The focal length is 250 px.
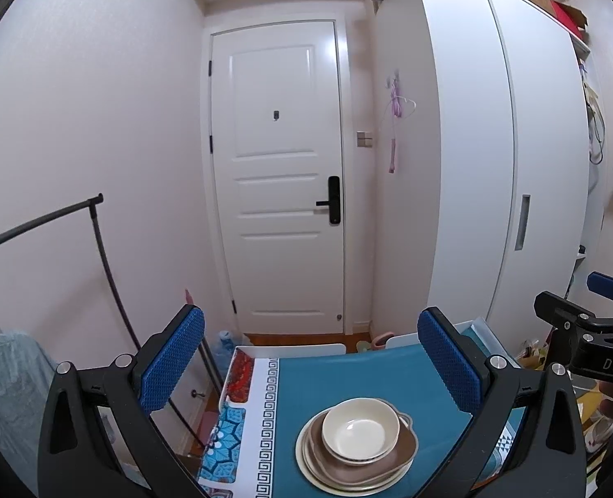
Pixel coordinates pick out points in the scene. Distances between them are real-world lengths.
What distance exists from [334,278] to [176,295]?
1020 mm

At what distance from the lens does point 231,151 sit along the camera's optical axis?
4.731 ft

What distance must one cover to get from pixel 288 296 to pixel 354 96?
4.584 ft

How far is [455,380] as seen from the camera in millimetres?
74

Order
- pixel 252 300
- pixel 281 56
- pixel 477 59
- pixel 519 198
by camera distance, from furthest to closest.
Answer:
pixel 252 300, pixel 281 56, pixel 519 198, pixel 477 59

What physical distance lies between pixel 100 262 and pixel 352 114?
4.804ft

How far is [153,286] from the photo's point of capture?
0.950 metres

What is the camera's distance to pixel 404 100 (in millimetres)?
767

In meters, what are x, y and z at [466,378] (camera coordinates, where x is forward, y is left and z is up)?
(0.066, -0.055, -0.046)

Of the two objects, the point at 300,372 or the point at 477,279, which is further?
the point at 477,279

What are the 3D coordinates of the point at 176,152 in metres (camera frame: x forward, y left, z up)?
(1.127, 0.684, 0.496)

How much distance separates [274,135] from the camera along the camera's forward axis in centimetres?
140.1

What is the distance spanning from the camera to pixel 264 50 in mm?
1197

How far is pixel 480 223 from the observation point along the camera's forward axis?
676 mm

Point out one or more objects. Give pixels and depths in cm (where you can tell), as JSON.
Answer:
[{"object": "table", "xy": [312, 378], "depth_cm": 57.3}, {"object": "wider cream plate", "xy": [301, 458]}, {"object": "white panelled door", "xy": [277, 180], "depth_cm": 149.7}, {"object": "black clothes rail", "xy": [102, 246]}, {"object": "black handle lock", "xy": [333, 200], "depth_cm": 151.0}, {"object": "cream bowl", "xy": [355, 431]}]

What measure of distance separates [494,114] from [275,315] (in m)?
1.783

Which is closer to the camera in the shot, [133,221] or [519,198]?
[519,198]

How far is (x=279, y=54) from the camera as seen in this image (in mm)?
1209
